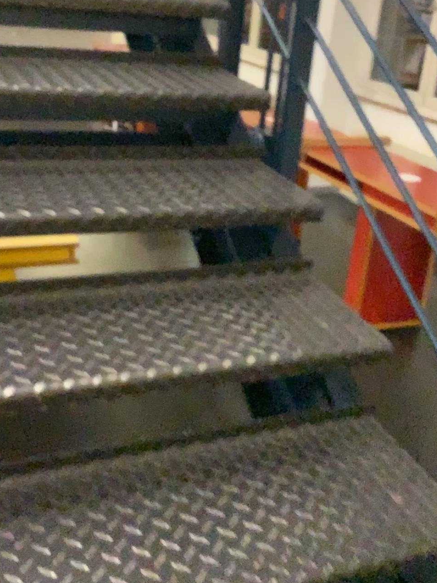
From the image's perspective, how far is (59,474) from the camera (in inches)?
46.5

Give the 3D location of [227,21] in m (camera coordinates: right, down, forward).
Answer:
(0.02, -0.71, 1.91)

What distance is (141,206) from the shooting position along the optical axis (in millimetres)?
1409

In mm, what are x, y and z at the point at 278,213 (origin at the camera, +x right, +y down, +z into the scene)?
(124, -161, 1517)

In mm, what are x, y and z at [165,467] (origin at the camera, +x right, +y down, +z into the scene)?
(-87, 289, 1245)

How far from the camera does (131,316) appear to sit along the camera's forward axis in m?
1.33

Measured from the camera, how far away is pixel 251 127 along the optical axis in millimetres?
1860

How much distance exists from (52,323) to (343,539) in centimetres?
59

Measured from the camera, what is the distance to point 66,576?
1.01 m

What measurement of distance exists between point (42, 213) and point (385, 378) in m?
2.58

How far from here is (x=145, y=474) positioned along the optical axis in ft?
4.01

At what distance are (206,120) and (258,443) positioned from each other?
33.2 inches

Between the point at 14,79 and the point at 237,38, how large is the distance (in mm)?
634

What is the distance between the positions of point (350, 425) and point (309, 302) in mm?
251

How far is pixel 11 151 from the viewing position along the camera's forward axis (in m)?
1.61

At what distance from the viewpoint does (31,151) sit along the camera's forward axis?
162 centimetres

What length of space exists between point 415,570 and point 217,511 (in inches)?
20.0

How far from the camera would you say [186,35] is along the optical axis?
1883mm
